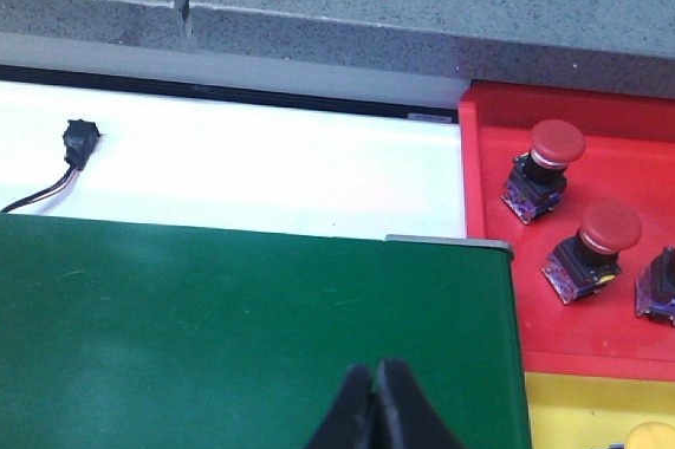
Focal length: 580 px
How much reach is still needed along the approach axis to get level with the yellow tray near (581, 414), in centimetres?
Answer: 21.5 cm
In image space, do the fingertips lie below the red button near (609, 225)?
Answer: Yes
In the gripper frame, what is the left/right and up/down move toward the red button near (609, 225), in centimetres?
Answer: Right: 14.2 cm and down: 4.1 cm
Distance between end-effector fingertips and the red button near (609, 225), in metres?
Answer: 0.286 m
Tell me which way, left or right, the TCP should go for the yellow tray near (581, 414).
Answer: Right
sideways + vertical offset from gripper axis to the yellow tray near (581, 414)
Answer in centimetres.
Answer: Right: 12.9 cm and down: 15.7 cm
